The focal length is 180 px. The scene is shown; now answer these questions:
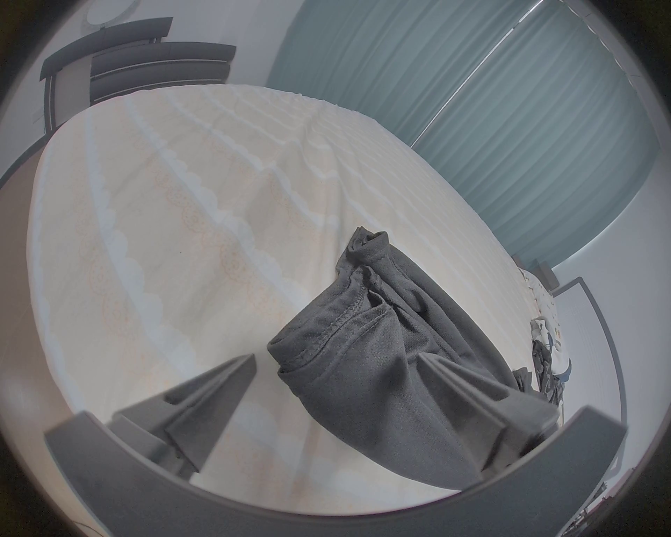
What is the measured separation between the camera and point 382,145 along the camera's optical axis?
529 mm

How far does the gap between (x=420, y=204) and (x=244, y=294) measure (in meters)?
0.390

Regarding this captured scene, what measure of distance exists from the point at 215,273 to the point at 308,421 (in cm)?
10.5

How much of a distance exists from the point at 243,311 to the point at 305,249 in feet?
0.229

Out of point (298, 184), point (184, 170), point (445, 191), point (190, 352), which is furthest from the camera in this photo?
point (445, 191)

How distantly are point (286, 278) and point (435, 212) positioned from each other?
1.337 feet

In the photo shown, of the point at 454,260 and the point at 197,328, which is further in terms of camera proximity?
the point at 454,260

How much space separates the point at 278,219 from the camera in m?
0.149

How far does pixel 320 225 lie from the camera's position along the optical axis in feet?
0.558

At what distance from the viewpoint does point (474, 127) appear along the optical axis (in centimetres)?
90.5

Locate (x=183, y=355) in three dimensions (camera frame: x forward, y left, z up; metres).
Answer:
(0.072, 0.079, -0.045)

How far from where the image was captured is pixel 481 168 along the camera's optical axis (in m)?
1.044

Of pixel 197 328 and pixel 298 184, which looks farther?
pixel 298 184

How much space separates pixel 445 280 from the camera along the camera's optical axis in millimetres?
241

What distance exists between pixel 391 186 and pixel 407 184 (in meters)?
0.111

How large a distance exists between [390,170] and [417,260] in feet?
0.910

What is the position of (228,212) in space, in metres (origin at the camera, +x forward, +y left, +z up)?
(0.129, 0.086, 0.046)

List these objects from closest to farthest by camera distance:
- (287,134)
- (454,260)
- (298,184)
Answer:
(298,184) < (287,134) < (454,260)

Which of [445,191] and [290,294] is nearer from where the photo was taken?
[290,294]

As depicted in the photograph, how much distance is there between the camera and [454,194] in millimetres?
770

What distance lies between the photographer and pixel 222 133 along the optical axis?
0.179m

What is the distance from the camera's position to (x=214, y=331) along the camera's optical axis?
0.284 feet

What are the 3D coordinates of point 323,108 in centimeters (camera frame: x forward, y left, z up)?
(49.5, 3.9, 55.1)
